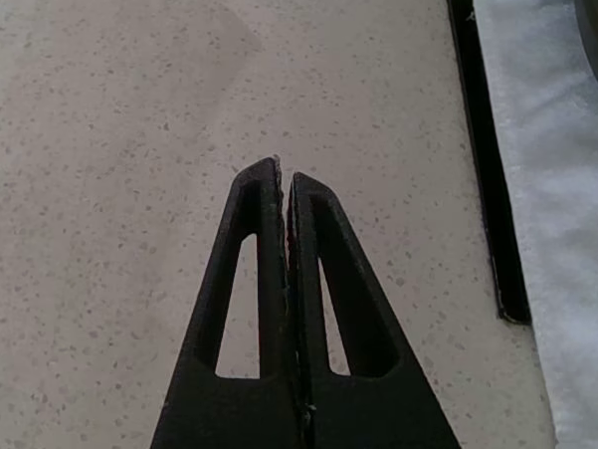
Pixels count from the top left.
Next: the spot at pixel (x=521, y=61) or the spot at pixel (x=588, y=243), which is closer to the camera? The spot at pixel (x=588, y=243)
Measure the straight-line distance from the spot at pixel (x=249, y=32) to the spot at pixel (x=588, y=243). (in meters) 0.222 metres
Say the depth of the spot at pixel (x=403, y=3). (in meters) 0.427 metres
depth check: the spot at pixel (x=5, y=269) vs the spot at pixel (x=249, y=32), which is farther The spot at pixel (x=249, y=32)
